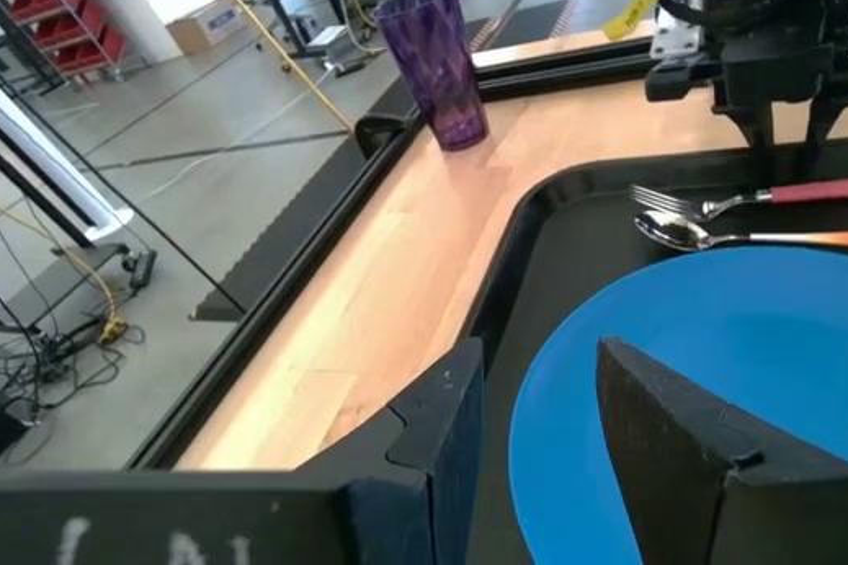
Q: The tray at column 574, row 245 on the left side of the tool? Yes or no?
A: no
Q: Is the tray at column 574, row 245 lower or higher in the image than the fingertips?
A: higher
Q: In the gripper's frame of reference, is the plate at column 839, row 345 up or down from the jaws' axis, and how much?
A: 7.5 centimetres down
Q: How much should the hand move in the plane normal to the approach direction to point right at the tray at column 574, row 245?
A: 5.1 centimetres to the right, then 6.5 centimetres down
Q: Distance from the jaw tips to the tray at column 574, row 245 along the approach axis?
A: about 30.6 centimetres
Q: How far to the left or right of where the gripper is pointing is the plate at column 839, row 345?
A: 17.3 centimetres to the right
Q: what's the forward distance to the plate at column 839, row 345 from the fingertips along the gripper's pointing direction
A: about 15.6 centimetres
